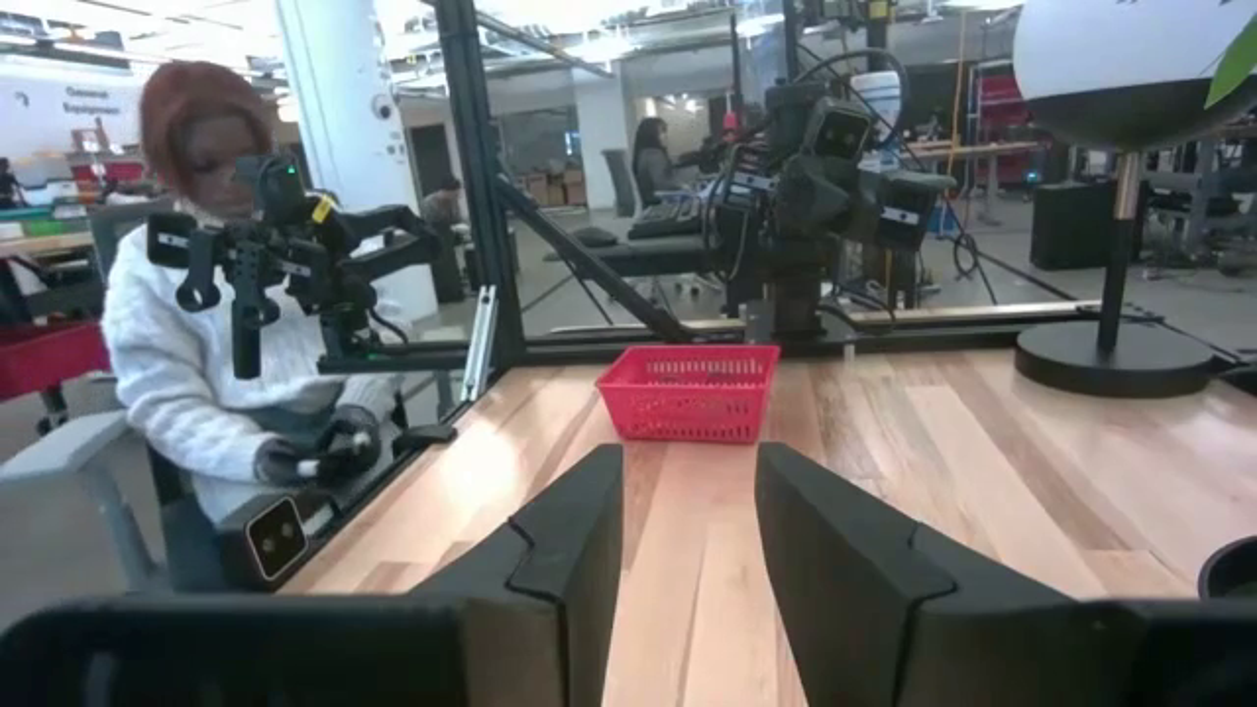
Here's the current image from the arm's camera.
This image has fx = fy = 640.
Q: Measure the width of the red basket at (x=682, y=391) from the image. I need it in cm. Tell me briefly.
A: For the red basket at (x=682, y=391), the width is 14.2 cm.
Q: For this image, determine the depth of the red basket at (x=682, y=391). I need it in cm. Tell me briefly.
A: From the lens, the red basket at (x=682, y=391) is about 53.9 cm away.
